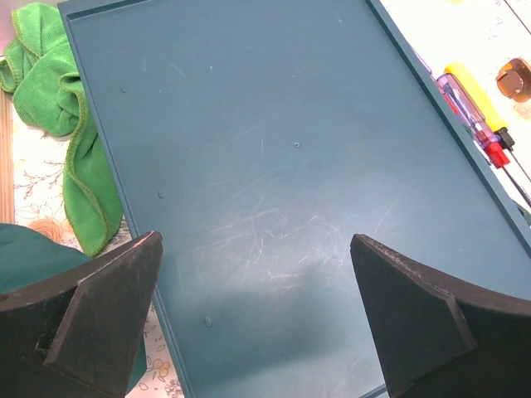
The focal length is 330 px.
**Question:** Suppose the green cloth seen at (39, 74) gets flicked horizontally so it leaves the picture as soon as possible. Does it go right or left?
**Answer:** Left

**Question:** Which border of the image, right or left, is farther from the green cloth seen at (39, 74)?
**Answer:** Right

